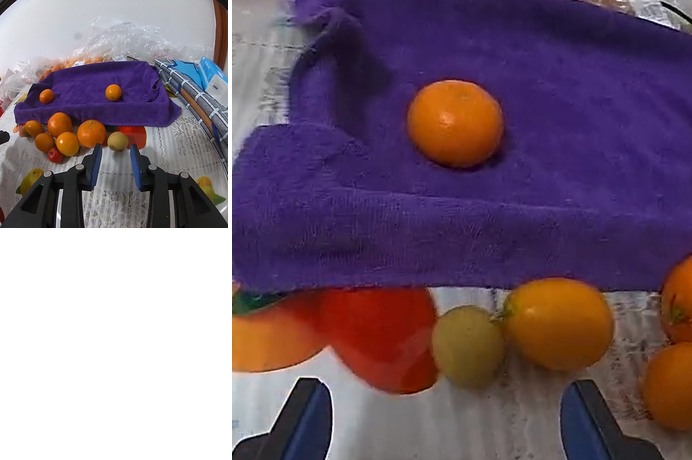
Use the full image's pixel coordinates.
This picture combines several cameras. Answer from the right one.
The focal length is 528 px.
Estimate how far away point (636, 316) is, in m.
0.21
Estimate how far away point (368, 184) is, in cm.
17.1
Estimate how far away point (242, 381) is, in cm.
15.3
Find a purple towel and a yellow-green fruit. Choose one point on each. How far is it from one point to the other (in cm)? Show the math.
Purple towel: pixel (584, 109), depth ≈ 29.3 cm
Yellow-green fruit: pixel (468, 346), depth ≈ 16.1 cm
Offset across the image ≈ 13.6 cm
Depth offset = 29.3 − 16.1 = 13.2 cm
Distance = √(offset across the image² + depth offset²) = √(13.6² + 13.2²) = 19.0 cm
